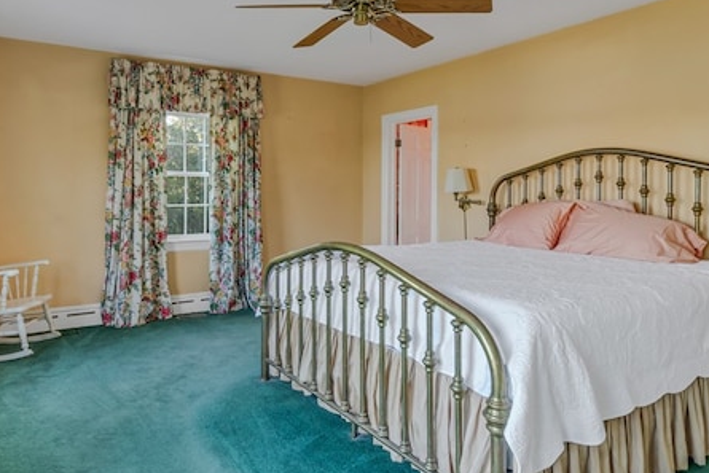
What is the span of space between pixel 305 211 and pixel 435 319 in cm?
372

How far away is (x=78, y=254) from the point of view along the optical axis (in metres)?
4.34

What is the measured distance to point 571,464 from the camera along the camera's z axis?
1.89 meters

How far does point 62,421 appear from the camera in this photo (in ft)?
8.80

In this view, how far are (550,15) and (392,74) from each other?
2.02 meters

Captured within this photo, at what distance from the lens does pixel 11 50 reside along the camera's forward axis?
12.7ft

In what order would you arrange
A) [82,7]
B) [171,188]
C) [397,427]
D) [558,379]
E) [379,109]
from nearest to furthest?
[558,379], [397,427], [82,7], [171,188], [379,109]

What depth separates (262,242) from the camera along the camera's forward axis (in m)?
5.22

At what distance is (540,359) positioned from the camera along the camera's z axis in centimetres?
174

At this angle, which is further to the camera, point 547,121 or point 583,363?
point 547,121

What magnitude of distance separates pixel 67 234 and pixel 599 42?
4.54 m

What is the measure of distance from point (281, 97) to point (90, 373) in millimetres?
3269

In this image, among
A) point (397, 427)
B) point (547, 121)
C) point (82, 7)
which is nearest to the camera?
point (397, 427)

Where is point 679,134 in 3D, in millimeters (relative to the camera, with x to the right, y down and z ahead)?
(2068, -663, 3293)

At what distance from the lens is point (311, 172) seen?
18.5 feet

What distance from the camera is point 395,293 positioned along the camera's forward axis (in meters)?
2.26

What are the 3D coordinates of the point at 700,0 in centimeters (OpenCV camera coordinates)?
(212, -146, 311)

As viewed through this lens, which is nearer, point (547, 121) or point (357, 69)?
point (547, 121)

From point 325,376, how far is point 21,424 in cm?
162

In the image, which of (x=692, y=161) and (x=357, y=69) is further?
(x=357, y=69)

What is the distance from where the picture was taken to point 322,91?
5.61 meters

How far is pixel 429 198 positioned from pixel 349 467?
4129 mm

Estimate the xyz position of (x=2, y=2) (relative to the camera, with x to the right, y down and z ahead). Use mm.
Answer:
(-2328, -1548, 3069)
